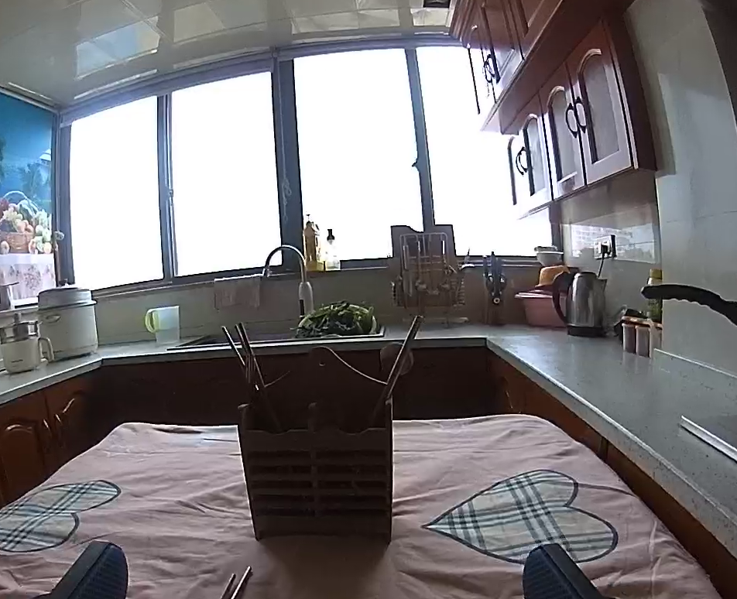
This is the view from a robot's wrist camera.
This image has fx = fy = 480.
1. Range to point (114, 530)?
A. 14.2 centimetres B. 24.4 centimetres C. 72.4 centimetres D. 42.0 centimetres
D. 42.0 centimetres
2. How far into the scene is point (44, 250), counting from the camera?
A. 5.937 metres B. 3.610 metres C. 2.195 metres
C. 2.195 metres
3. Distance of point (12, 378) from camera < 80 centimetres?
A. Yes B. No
B. No
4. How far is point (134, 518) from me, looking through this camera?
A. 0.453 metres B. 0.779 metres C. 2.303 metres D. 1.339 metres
A. 0.453 metres
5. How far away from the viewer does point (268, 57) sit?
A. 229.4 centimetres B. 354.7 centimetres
A. 229.4 centimetres
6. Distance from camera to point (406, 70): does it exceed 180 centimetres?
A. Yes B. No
A. Yes
